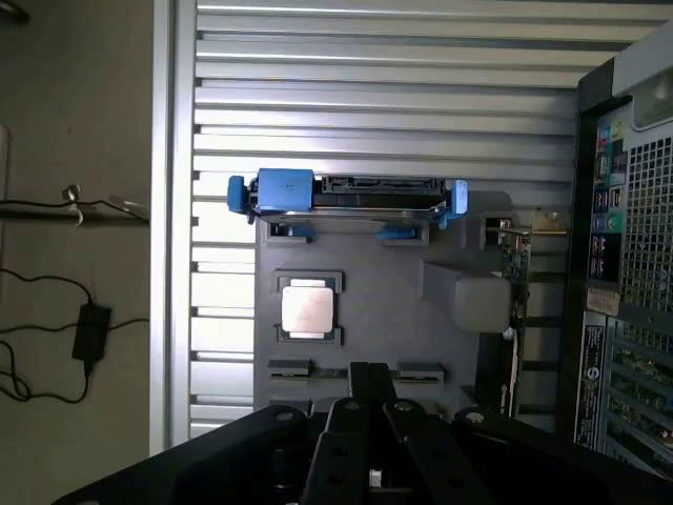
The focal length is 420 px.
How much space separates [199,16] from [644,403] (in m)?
0.470

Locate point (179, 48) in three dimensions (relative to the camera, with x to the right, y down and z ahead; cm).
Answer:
(-13.7, -18.3, 35.9)

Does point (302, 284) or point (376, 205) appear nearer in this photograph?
point (376, 205)

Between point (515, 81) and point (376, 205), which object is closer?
point (376, 205)

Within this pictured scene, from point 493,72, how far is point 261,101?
7.94 inches

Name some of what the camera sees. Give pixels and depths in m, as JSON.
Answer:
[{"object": "hard drive", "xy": [379, 195], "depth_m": 0.203}, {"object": "square silver processor chip", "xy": [309, 311], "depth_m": 0.342}, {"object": "grey parts tray", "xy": [379, 305], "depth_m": 0.354}]

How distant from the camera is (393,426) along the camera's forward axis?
0.329ft

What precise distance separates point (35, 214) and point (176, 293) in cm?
115.3

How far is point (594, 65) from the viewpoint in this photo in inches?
13.69

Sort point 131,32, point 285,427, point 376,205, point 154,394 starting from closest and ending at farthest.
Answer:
1. point 285,427
2. point 376,205
3. point 154,394
4. point 131,32

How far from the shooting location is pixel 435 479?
7.5 cm

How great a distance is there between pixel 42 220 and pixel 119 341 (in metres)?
0.428

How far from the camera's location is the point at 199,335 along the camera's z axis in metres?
0.369

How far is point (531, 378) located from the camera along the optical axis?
363mm

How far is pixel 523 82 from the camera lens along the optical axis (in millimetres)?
352

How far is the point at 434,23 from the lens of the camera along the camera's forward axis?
0.353 meters

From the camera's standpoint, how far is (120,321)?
1.225 m

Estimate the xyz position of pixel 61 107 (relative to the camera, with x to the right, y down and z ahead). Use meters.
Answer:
(-0.812, -0.443, 1.212)
